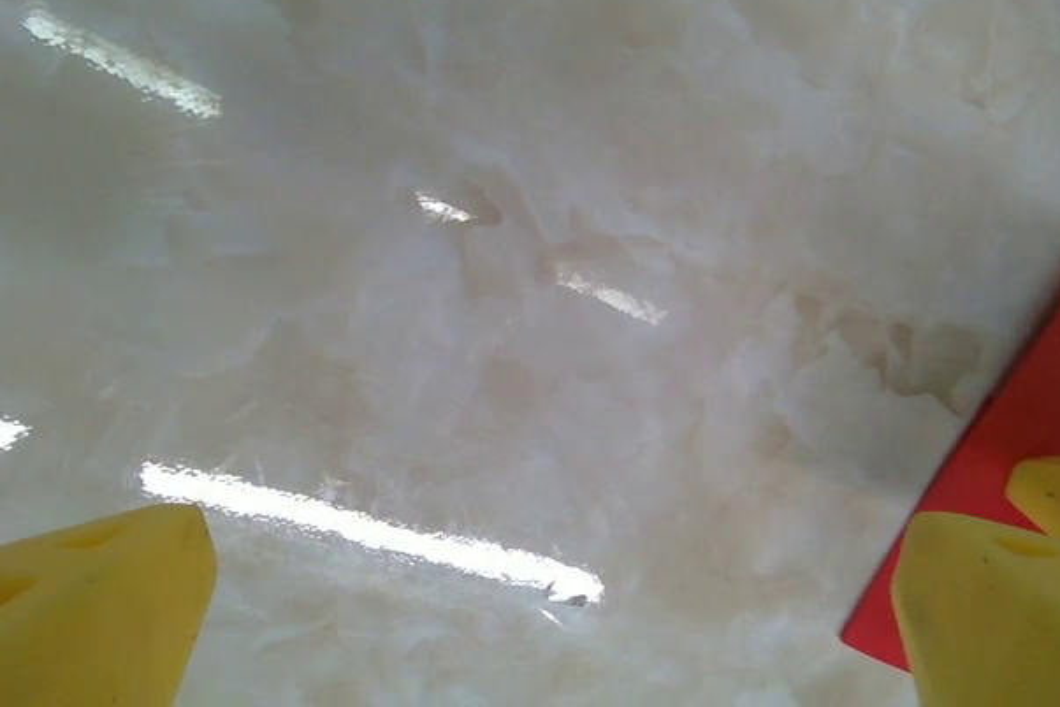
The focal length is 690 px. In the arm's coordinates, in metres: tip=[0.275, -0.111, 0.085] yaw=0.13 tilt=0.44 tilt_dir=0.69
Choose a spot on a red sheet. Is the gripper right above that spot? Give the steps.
Red sheet: pixel (1038, 410)
Spot straight below the gripper: (439, 371)
Error right in the image: about 0.193 m
Error up in the image: about -0.033 m
Image right, in the arm's axes = (cos(yaw), sin(yaw)) = (cos(0.13), sin(0.13)) = (0.992, 0.130)
Image up, in the arm's axes = (-sin(yaw), cos(yaw)) = (-0.130, 0.992)
Move = error right * image right + error up * image up = 0.193 * (0.992, 0.130) + (-0.033) * (-0.130, 0.992) = (0.196, -0.008) m
New position = tip + move = (0.275, -0.111) + (0.196, -0.008) = (0.471, -0.119) m
Length of the move = sqrt(0.196^2 + (-0.008)^2) = 0.196 m
Lined up (within 0.02 m)? 0.196 >= 0.02, so no
